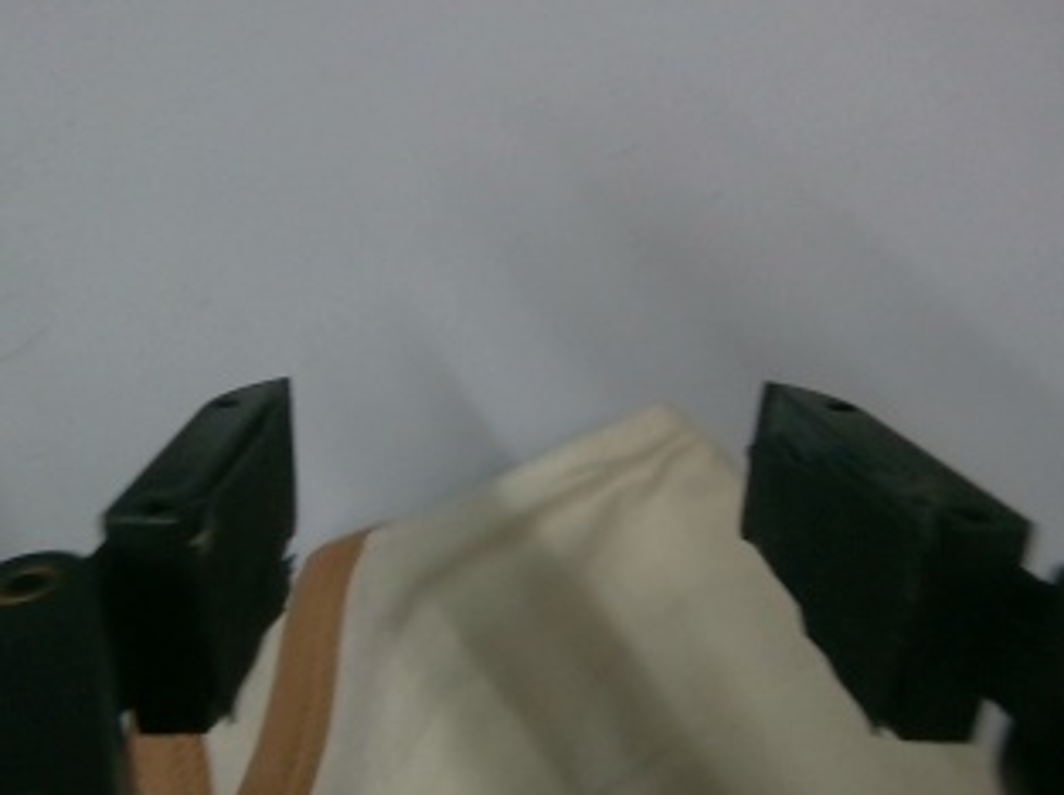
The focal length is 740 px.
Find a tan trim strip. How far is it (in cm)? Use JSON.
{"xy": [297, 725], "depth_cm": 13.6}
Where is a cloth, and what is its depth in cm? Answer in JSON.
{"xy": [535, 643], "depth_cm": 13.6}
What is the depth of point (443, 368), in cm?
16.7
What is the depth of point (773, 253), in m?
0.167
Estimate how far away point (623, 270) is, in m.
0.171
